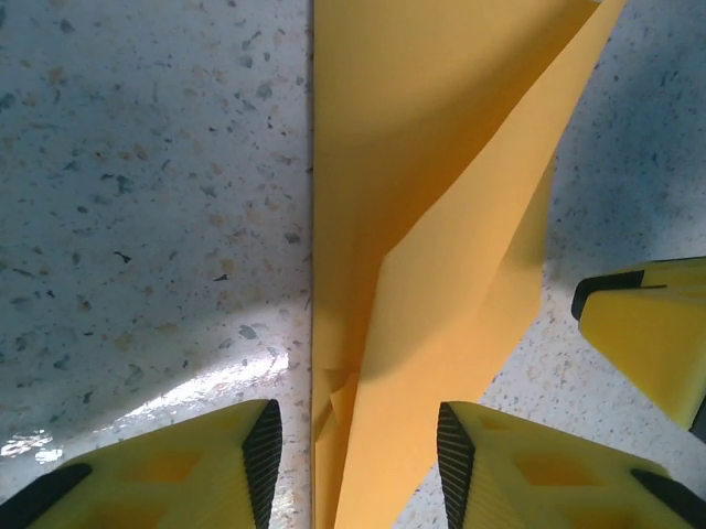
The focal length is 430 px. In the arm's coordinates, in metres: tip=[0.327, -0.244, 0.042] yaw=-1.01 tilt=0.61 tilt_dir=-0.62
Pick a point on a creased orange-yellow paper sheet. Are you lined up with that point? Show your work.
Creased orange-yellow paper sheet: at (445, 98)
Going straight down, the gripper lands at: (298, 363)
Error right in the picture: about 0.047 m
Error up in the picture: about 0.071 m
Picture right, in the arm's axes = (cos(yaw), sin(yaw)) = (cos(-1.01), sin(-1.01)) = (0.532, -0.847)
Picture up, in the arm's axes = (-sin(yaw), cos(yaw)) = (0.847, 0.532)
Move = error right * picture right + error up * picture up = 0.047 * (0.532, -0.847) + 0.071 * (0.847, 0.532) = (0.085, -0.002) m
New position = tip + move = (0.327, -0.244) + (0.085, -0.002) = (0.412, -0.246) m
Length of the move = sqrt(0.085^2 + (-0.002)^2) = 0.085 m
Lined up (within 0.02 m)? 0.085 >= 0.02, so no
